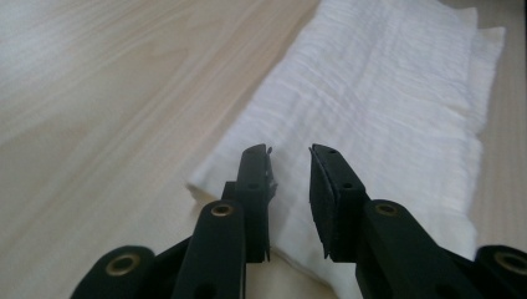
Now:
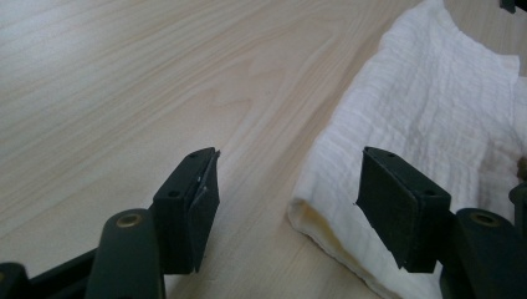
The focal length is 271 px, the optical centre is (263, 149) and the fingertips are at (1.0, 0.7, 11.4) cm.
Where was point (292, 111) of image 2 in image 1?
[229, 56]
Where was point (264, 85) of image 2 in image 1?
[201, 35]
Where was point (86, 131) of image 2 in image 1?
[28, 86]
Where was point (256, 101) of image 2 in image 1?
[193, 49]
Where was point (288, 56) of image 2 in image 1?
[227, 8]
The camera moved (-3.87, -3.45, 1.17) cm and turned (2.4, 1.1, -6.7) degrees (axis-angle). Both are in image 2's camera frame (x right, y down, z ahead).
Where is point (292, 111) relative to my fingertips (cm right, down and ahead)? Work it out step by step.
In image 1: (229, 56)
Lens distortion: small
Corrected for the turn = (229, 56) rotated by (-2.4, -1.1, 6.7) degrees = (235, 65)
Disparity in x = 235 − 292 = -57 px
Pixels from centre = 235 − 263 = -28 px
Depth = (focal length × move right − pixels from centre × move ahead) / disparity = (271 × (-3.87) − (-28) × 1.17) / (-57) = (-1048.77 − (-32.76)) / (-57) = -1016.01 / (-57) = 17.8 cm
Right of the camera = (x − centre x) × depth / focal length = (292 − 263) × 17.8 / 271 = 1.9 cm
Down from the camera = (y − centre y) × depth / focal length = (111 − 149) × 17.8 / 271 = -2.5 cm
From the fingertips = (right, down, depth) − fingertips = (1.9, -2.5, 17.8) − (1.0, 0.7, 11.4) = (0.9, -3.2, 6.4) cm
Between the fingers? no
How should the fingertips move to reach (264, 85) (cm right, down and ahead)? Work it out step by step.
In image 1: (201, 35)
Lens distortion: small
Corrected for the turn = (201, 35) rotated by (-2.4, -1.1, 6.7) degrees = (210, 41)
Disparity in x = 210 − 264 = -54 px
Pixels from centre = 210 − 263 = -53 px
Depth = (focal length × move right − pixels from centre × move ahead) / disparity = (271 × (-3.87) − (-53) × 1.17) / (-54) = (-1048.77 − (-62.01)) / (-54) = -986.76 / (-54) = 18.3 cm
Right of the camera = (x − centre x) × depth / focal length = (264 − 263) × 18.3 / 271 = 0.1 cm
Down from the camera = (y − centre y) × depth / focal length = (85 − 149) × 18.3 / 271 = -4.3 cm
From the fingertips = (right, down, depth) − fingertips = (0.1, -4.3, 18.3) − (1.0, 0.7, 11.4) = (-0.9, -5.0, 6.9) cm
Between the fingers? no
